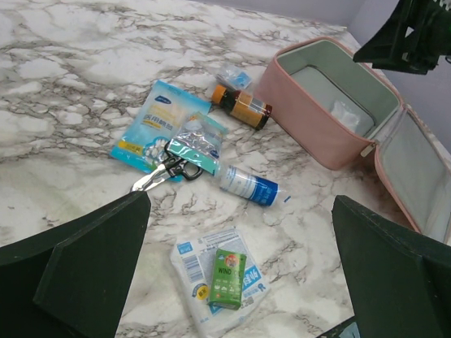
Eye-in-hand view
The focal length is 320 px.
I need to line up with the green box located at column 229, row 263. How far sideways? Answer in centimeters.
1.7 to the left

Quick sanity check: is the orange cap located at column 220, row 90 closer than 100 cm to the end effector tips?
yes

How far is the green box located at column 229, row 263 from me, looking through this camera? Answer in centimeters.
35.3

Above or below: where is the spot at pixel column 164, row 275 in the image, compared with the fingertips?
below

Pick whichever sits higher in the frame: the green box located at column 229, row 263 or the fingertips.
the fingertips

